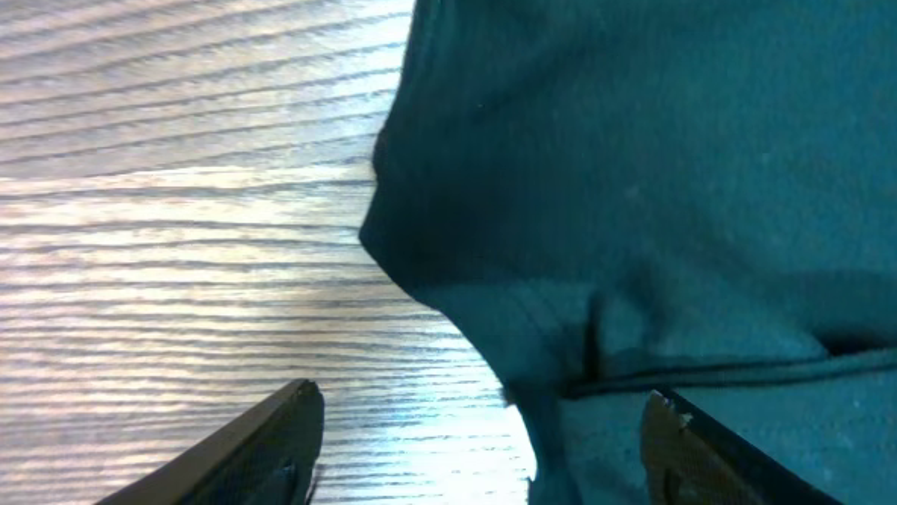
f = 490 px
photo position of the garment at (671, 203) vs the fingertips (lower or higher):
higher
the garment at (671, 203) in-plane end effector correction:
right by 5.8 centimeters, up by 1.4 centimeters
